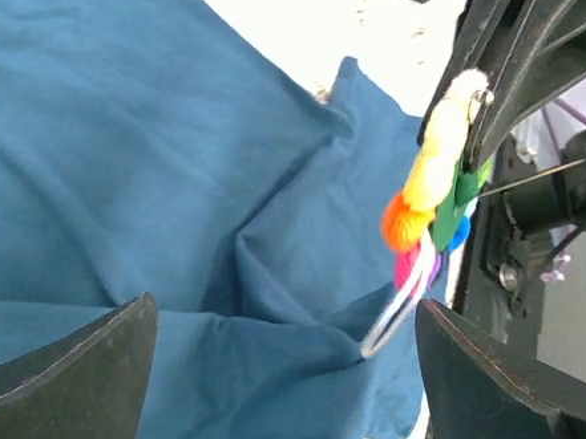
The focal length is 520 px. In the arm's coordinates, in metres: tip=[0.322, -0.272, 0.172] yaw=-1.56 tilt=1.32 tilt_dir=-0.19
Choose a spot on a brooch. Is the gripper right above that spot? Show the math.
Brooch: pixel (427, 192)
Going straight down, the gripper lands at: (110, 369)
Gap right in the image ≈ 0.013 m
Gap up in the image ≈ 0.025 m
Image right, in the arm's axes = (cos(yaw), sin(yaw)) = (cos(-1.56), sin(-1.56)) = (0.011, -1.000)
Image up, in the arm's axes = (-sin(yaw), cos(yaw)) = (1.000, 0.011)
Move = gap right × image right + gap up × image up = 0.013 × (0.011, -1.000) + 0.025 × (1.000, 0.011) = (0.025, -0.013) m
Target = tip + move = (0.322, -0.272) + (0.025, -0.013) = (0.347, -0.285) m
Distance to move = √(0.025² + (-0.013)²) = 0.028 m
Lined up (within 0.02 m)? 0.028 ≥ 0.02, so no
